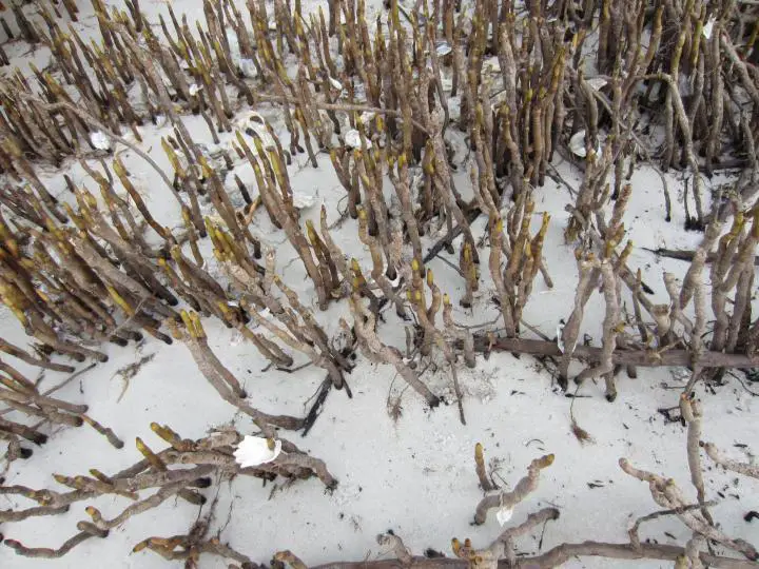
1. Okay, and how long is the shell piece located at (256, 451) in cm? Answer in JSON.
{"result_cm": 4.7}
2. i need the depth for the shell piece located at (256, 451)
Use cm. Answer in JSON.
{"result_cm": 63.4}
